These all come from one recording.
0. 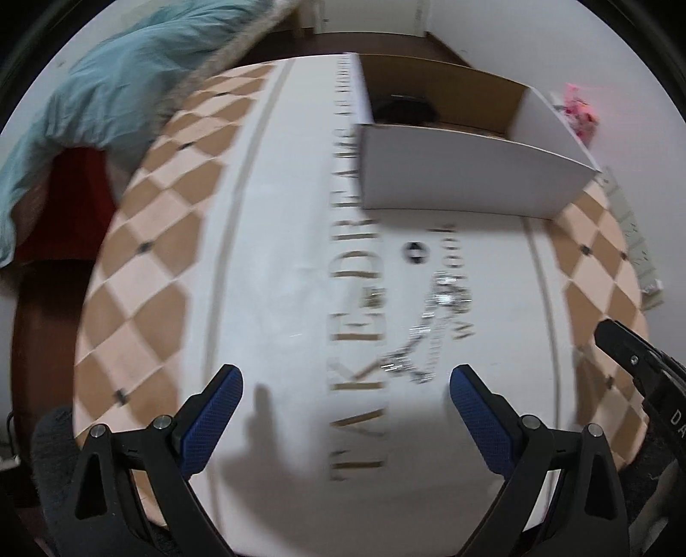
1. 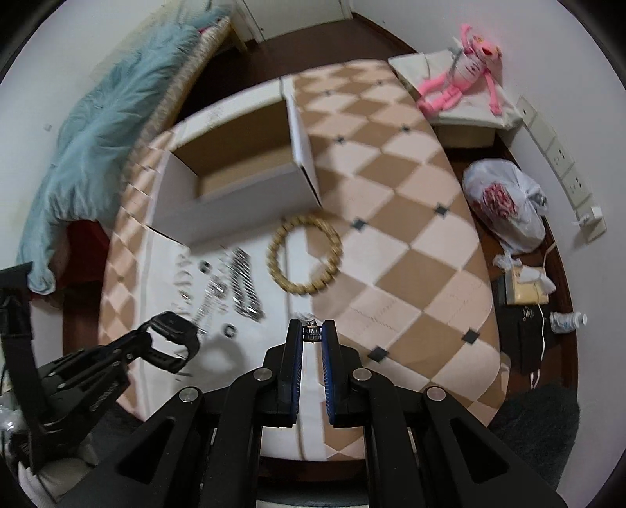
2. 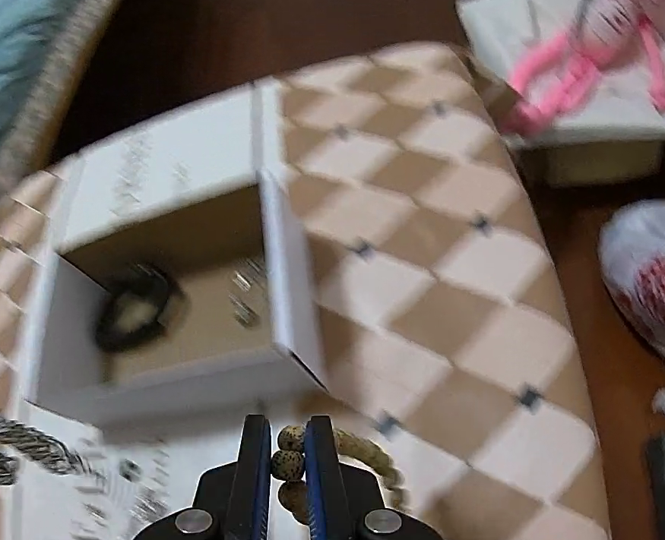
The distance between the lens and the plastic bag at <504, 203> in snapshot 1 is 42.7 centimetres.
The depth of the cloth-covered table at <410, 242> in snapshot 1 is 20.8 centimetres.
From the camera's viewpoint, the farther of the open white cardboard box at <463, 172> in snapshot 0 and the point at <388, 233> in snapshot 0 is the point at <388, 233> in snapshot 0.
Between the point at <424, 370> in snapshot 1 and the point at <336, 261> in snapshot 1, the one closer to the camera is the point at <424, 370> in snapshot 1.
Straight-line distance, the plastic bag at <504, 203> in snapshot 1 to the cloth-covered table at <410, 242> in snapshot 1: 45.2 centimetres.
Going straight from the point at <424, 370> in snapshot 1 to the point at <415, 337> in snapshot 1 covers 3.0 centimetres.
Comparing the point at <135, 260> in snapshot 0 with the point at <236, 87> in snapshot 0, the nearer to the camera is the point at <135, 260> in snapshot 0.
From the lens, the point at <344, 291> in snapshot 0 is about 15.2 centimetres away.
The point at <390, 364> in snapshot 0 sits 13.8 centimetres from the camera.
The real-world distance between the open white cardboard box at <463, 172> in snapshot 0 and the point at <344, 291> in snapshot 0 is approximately 10.2 centimetres.
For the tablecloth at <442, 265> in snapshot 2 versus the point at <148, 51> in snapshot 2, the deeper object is the point at <148, 51> in snapshot 2.
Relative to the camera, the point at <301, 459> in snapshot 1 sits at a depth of 17.5 centimetres.
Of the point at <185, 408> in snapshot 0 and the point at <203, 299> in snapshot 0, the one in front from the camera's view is the point at <185, 408> in snapshot 0.
